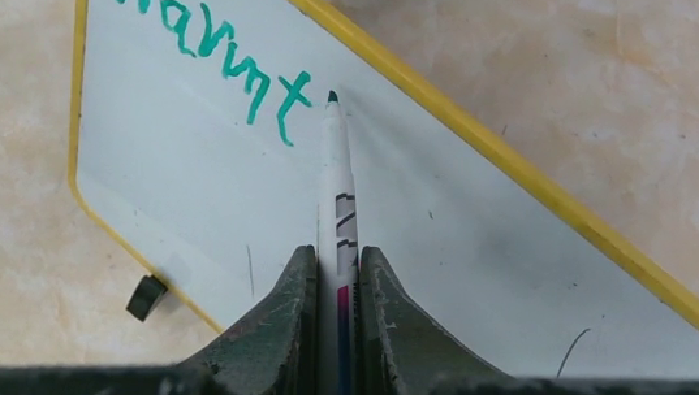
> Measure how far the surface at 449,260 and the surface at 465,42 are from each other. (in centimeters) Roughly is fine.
20
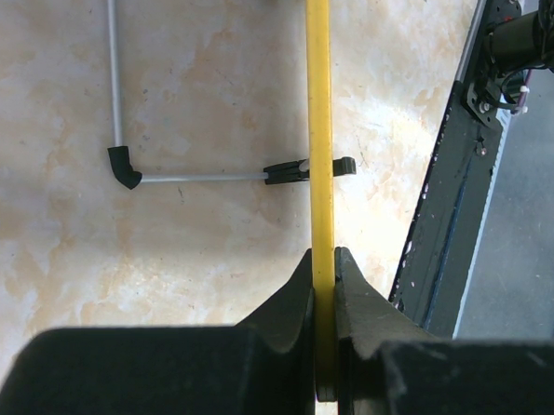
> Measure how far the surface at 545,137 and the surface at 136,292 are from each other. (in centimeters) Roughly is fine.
63
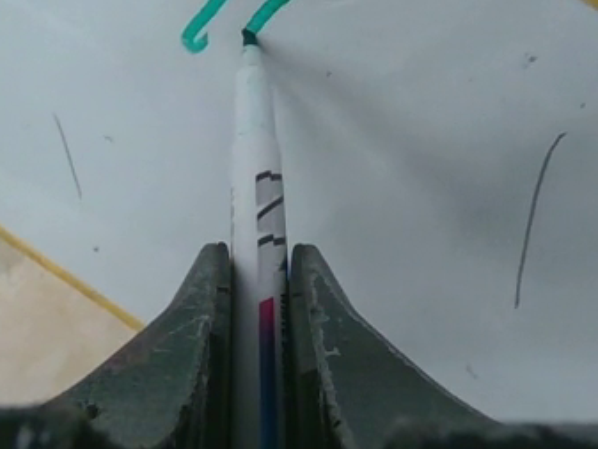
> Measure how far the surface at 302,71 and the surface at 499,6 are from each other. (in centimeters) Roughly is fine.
5
